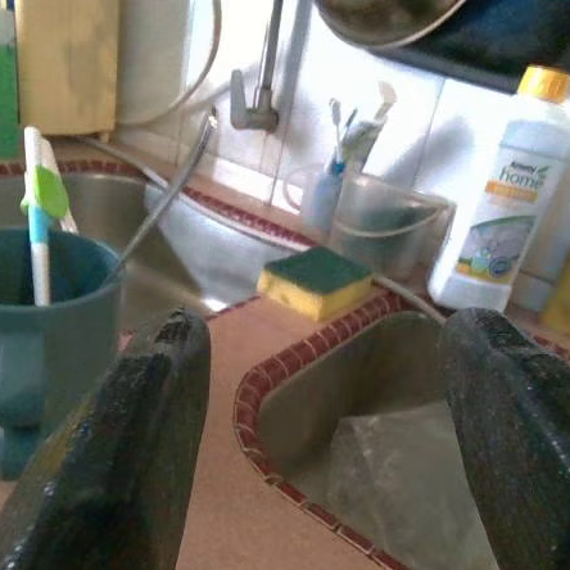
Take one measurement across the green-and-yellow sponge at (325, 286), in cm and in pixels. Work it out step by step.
True span ≈ 8.6 cm
Opposite edges: (273, 261), (357, 301)
Apparent span = sqrt((357 - 273)^2 + (301 - 261)^2) = 93 px
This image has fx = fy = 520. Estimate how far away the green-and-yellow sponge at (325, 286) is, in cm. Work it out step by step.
Depth = focal length * true span / apparent span = 520 * 8.6 / 93 = 48.1 cm
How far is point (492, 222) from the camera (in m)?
0.47
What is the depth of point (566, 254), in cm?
52.5
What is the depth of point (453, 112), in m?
0.56
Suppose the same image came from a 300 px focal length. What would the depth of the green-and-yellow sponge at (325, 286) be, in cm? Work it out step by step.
Depth = focal length * true span / apparent span = 300 * 8.6 / 93 = 27.7 cm
